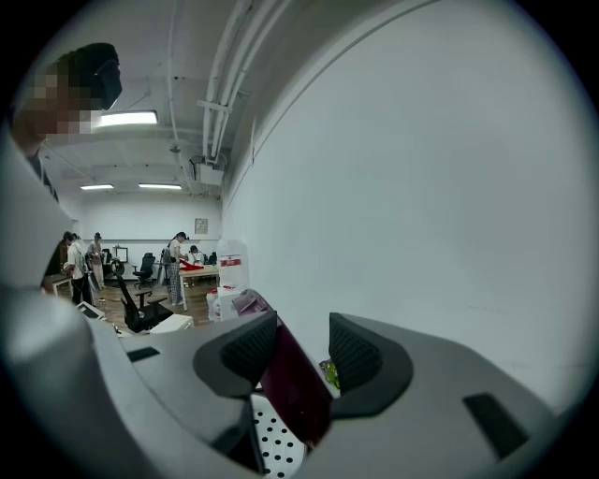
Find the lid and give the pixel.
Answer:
(295, 379)

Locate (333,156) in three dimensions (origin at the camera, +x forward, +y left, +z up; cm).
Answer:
(44.1, -11.1, 29.4)

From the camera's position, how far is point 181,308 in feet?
7.664

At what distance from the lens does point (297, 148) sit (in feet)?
2.085

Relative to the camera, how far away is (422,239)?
239 millimetres

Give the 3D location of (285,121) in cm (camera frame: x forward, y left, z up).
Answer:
(75.0, 10.2, 78.0)

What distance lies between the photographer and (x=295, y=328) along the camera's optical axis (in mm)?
631

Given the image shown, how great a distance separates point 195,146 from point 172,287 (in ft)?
10.117

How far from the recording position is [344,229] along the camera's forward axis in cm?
41.1

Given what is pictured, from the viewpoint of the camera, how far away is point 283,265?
73.4 centimetres

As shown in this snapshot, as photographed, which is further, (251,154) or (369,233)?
(251,154)

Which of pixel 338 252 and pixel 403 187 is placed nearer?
pixel 403 187

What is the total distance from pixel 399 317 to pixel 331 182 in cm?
43.6

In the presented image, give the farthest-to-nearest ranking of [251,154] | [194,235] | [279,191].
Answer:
[194,235]
[251,154]
[279,191]

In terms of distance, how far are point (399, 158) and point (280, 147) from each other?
75.7 cm

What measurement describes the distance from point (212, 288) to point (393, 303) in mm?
4803

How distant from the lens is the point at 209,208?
4.955m

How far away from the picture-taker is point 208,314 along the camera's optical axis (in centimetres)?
227.8
